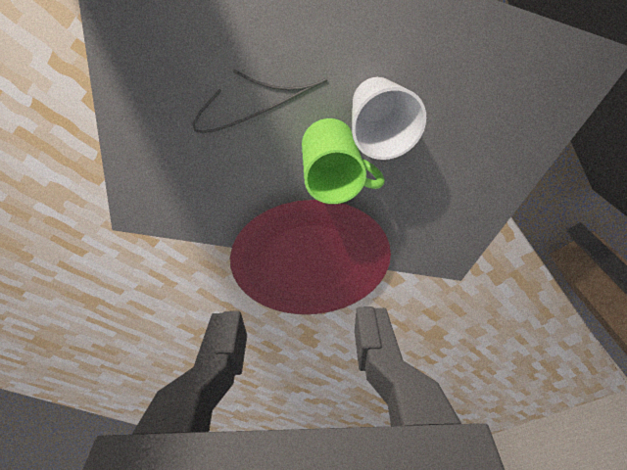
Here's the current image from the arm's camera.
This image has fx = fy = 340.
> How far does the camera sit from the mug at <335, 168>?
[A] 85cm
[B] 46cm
[B]
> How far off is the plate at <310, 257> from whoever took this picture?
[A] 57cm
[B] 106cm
[A]
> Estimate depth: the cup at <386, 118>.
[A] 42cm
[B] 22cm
[A]
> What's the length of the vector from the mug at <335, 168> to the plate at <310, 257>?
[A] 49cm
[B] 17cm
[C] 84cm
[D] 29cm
[B]
